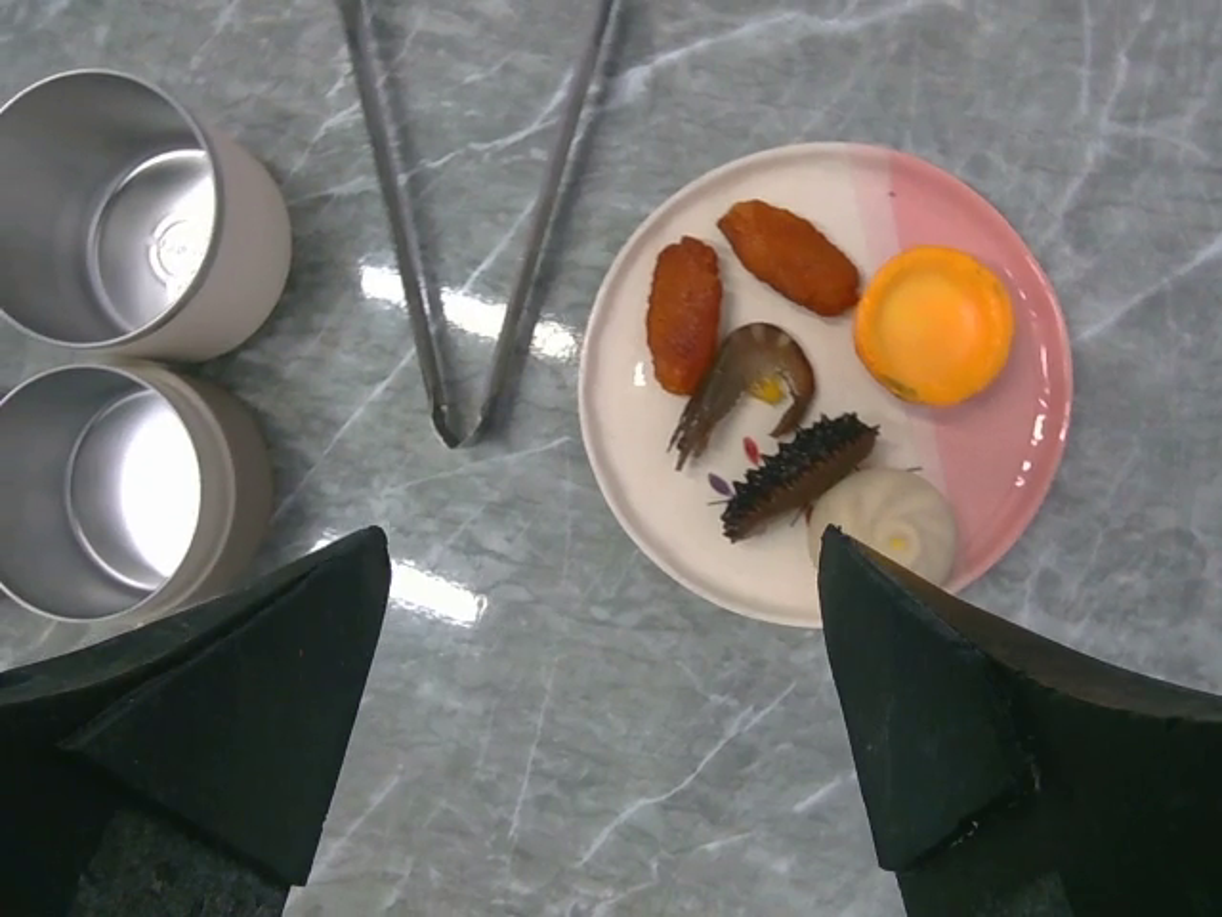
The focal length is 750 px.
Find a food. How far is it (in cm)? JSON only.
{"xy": [764, 363], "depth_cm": 32.5}
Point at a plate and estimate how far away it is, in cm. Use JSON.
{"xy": [993, 501], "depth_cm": 32.0}
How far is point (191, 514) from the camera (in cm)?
36.6
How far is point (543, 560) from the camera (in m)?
0.349
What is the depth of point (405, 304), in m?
0.357
